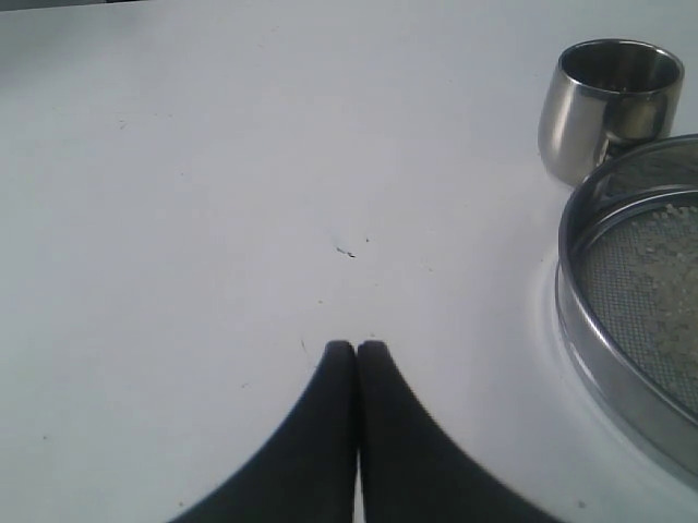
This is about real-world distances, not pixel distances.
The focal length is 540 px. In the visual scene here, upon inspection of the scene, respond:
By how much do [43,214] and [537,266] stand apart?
334mm

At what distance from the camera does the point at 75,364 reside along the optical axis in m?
0.29

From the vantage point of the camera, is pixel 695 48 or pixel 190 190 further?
pixel 695 48

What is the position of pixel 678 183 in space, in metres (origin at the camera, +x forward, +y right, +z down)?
(0.324, 0.198, -0.032)

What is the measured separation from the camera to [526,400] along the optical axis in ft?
0.82

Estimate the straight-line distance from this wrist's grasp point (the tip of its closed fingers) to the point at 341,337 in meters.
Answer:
0.17

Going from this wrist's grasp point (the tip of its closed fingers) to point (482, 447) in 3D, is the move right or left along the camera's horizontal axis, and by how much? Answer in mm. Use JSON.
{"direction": "right", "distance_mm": 58}

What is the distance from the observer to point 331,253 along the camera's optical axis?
0.33m

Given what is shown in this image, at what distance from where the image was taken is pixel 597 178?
29.2 cm

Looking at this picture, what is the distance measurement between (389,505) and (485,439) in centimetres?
19.5

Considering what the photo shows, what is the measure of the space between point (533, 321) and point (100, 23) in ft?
2.00

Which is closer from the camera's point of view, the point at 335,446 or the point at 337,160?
the point at 335,446

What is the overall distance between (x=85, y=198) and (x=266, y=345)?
0.20 meters

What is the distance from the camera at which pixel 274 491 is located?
6.4cm

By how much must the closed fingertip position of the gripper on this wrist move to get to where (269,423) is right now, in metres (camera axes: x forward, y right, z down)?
(0.133, -0.038, 0.055)

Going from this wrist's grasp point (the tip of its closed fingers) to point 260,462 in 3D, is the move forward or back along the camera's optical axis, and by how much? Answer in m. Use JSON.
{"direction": "back", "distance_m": 0.047}

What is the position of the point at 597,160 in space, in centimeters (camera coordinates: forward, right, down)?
(32.5, 15.0, -4.6)

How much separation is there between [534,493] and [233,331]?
0.17m

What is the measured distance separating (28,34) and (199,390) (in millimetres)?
570

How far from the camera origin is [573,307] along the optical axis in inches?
9.45

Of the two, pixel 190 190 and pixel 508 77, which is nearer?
pixel 190 190

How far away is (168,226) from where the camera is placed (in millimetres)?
363

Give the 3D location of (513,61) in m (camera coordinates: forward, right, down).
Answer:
(0.492, 0.151, -0.160)

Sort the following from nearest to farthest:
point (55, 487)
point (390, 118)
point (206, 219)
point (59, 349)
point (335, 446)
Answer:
1. point (335, 446)
2. point (55, 487)
3. point (59, 349)
4. point (206, 219)
5. point (390, 118)

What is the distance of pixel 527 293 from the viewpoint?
296 millimetres

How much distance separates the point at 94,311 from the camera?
12.28 inches

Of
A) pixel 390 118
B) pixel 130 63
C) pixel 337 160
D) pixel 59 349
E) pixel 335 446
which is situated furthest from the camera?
pixel 130 63
